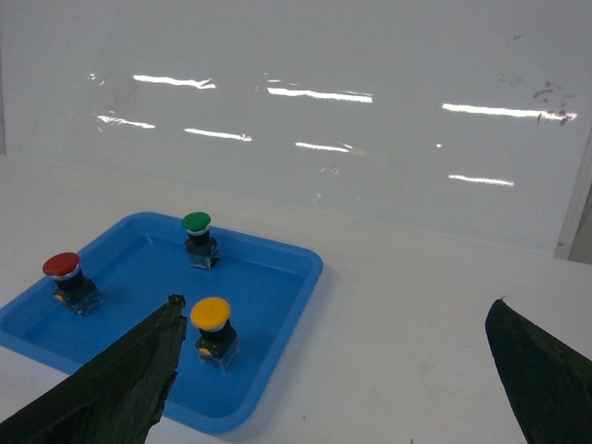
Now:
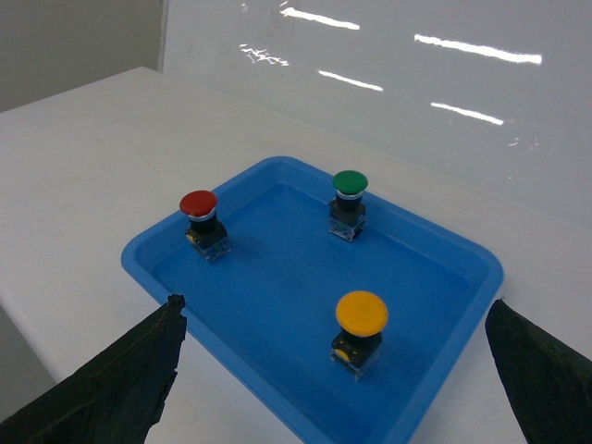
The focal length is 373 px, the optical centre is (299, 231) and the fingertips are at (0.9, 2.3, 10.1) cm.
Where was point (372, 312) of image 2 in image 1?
[218, 309]
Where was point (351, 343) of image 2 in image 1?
[210, 340]
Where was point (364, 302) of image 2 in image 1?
[211, 304]
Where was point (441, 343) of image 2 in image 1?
[281, 324]
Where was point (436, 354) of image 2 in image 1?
[278, 333]
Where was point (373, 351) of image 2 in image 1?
[231, 343]
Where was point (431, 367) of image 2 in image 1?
[274, 342]
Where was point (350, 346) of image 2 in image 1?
[209, 343]
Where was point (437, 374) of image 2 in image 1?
[278, 345]
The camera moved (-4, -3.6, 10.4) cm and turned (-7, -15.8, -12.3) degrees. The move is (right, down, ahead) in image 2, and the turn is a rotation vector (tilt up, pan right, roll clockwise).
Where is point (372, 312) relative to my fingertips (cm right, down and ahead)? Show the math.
Match in image 1: (218, 309)
Lens distortion: small
Without the rotation = (218, 309) rotated by (7, 15.8, 12.3) degrees = (313, 254)
Parallax in x = 313 - 372 = -59 px
Pixels from centre = 313 - 299 = 14 px
Depth = (focal length × move right - pixels from centre × move ahead) / parallax = (373 × (-4) - 14 × 10.4) / (-59) = (-1492 - 145.6) / (-59) = -1637.6 / (-59) = 27.8 cm
Right of the camera = (x - centre x) × depth / focal length = (372 - 299) × 27.8 / 373 = 5.4 cm
Down from the camera = (y - centre y) × depth / focal length = (312 - 231) × 27.8 / 373 = 6.0 cm
From the fingertips = (right, down, depth) - fingertips = (5.4, 6.0, 27.8) - (0.9, 2.3, 10.1) = (4.5, 3.7, 17.7) cm
Would the fingertips close on that exact spot? no
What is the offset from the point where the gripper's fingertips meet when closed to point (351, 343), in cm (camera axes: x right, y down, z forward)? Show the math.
Match in image 1: (210, 340)
Lens distortion: small
Without the rotation = (210, 340) rotated by (7, 15.8, 12.3) degrees = (300, 280)
Parallax in y = 280 - 343 = -63 px
Pixels from centre = 280 - 231 = 49 px
Depth = (focal length × move down - pixels from centre × move ahead) / parallax = (373 × (-3.6) - 49 × 10.4) / (-63) = (-1342.8 - 509.6) / (-63) = -1852.4 / (-63) = 29.4 cm
Right of the camera = (x - centre x) × depth / focal length = (351 - 299) × 29.4 / 373 = 4.1 cm
Down from the camera = (y - centre y) × depth / focal length = (343 - 231) × 29.4 / 373 = 8.8 cm
From the fingertips = (right, down, depth) - fingertips = (4.1, 8.8, 29.4) - (0.9, 2.3, 10.1) = (3.2, 6.5, 19.3) cm
Would the fingertips close on that exact spot? no
